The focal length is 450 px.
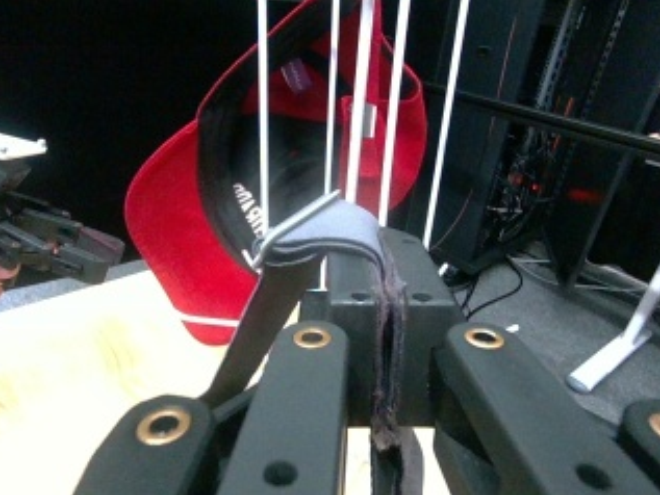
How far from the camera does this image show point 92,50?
3.332ft

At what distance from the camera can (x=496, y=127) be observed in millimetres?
1485

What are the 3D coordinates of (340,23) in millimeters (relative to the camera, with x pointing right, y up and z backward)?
(8, 165, -332)

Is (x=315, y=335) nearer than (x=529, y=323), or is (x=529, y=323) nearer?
(x=315, y=335)

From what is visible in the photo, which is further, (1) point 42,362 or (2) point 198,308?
(1) point 42,362

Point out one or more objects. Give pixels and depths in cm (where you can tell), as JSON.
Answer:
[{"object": "rack wires", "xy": [334, 105]}, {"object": "cap", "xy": [167, 229], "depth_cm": 39.5}]

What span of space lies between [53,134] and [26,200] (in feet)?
2.50

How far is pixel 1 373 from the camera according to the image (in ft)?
1.59

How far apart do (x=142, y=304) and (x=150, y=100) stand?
2.415 feet

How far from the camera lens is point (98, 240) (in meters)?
0.40

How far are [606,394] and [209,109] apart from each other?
1.44m

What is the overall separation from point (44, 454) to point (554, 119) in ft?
3.58

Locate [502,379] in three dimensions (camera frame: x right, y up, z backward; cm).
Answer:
(2.4, -1.8, -6.2)

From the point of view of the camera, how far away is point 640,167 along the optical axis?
5.629 feet

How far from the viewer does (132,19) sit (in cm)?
104.8

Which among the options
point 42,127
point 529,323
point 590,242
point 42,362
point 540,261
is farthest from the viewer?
point 540,261

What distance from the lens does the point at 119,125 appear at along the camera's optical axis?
1121 mm

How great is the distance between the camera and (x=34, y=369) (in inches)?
19.42
